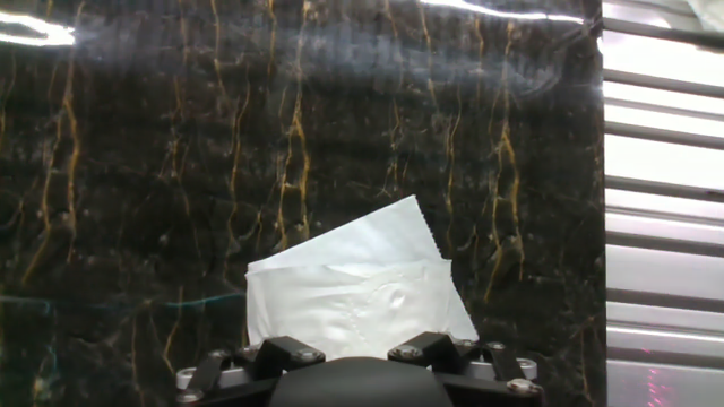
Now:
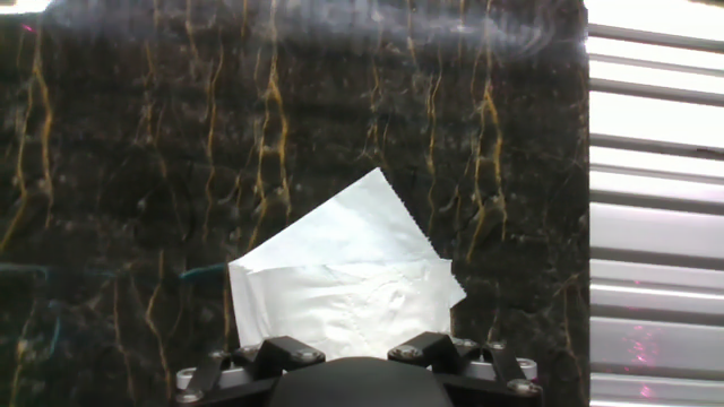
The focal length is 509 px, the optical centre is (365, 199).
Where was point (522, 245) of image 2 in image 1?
[539, 286]
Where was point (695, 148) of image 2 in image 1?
[706, 191]
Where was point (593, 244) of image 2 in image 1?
[609, 286]
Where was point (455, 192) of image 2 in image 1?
[473, 231]
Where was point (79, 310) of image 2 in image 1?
[97, 347]
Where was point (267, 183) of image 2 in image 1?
[288, 220]
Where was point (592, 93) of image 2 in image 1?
[606, 136]
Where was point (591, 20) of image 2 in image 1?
[605, 66]
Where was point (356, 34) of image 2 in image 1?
[379, 74]
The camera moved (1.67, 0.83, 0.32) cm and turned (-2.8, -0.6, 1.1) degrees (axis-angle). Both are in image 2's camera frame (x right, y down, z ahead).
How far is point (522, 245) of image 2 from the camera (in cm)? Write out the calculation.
Same point in image 1: (539, 286)
Lens distortion: small
With the camera's turn undone = (539, 286) rotated by (2.8, 0.6, -1.1) degrees = (545, 257)
Shift in x = 545 - 522 = 23 px
Pixels from centre = 545 - 365 = 180 px
Depth = (focal length * move right - pixels from centre * move ahead) / shift = (509 * 1.67 - 180 * 0.32) / 23 = (850.03 - 57.6) / 23 = 792.43 / 23 = 34.5 cm
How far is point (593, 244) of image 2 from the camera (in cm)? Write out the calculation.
Same point in image 1: (609, 286)
Lens distortion: small
With the camera's turn undone = (609, 286) rotated by (2.8, 0.6, -1.1) degrees = (615, 256)
Shift in x = 615 - 593 = 22 px
Pixels from centre = 615 - 365 = 250 px
Depth = (focal length * move right - pixels from centre * move ahead) / shift = (509 * 1.67 - 250 * 0.32) / 22 = (850.03 - 80) / 22 = 770.03 / 22 = 35.0 cm
